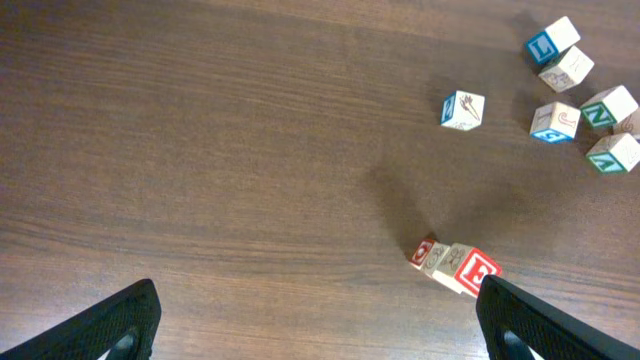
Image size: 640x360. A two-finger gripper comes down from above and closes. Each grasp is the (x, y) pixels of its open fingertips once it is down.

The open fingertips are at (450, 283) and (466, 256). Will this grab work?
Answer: No

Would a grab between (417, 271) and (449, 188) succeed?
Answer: No

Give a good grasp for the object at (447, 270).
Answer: [[445, 299], [464, 233]]

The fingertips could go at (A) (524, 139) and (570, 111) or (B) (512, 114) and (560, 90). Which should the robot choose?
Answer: A

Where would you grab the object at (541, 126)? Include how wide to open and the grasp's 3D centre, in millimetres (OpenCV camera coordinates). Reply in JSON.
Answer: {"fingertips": [[540, 149], [551, 101]], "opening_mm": 57, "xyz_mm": [249, -62, 356]}

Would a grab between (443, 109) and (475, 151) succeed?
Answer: No

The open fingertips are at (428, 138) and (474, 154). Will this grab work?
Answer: No

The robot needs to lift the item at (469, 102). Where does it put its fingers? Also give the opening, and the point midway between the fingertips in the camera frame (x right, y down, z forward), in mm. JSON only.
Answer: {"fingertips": [[452, 147], [460, 82]], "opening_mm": 74, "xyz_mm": [146, -72, 348]}

